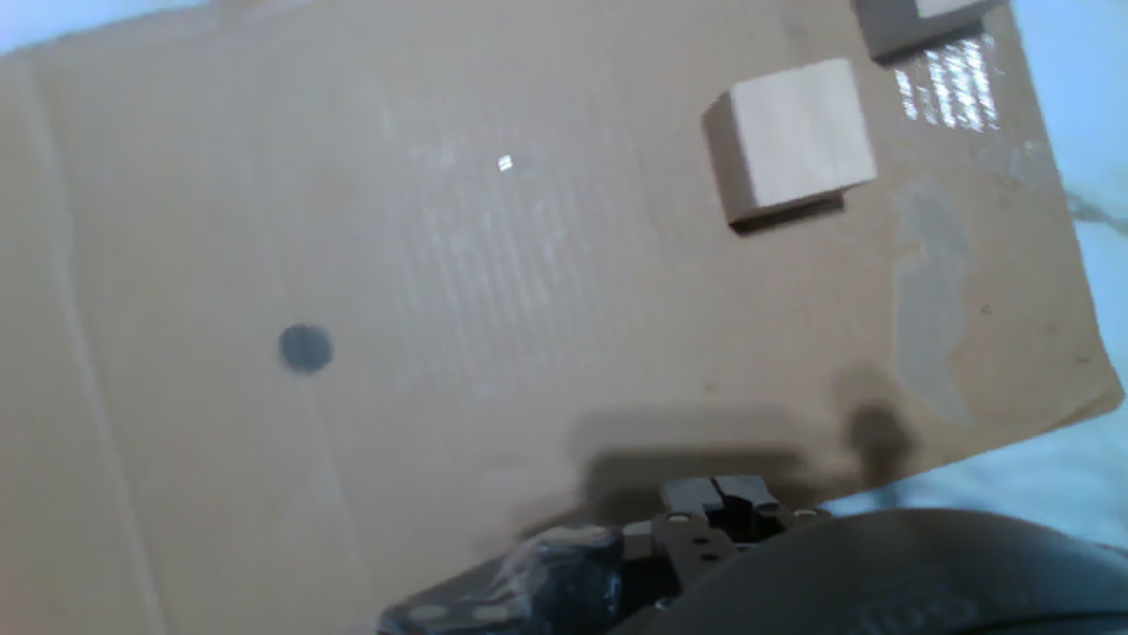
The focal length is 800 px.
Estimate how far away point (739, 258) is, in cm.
36.1
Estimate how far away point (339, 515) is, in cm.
34.8
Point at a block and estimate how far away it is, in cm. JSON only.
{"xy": [785, 122], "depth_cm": 31.2}
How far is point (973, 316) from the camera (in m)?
0.367
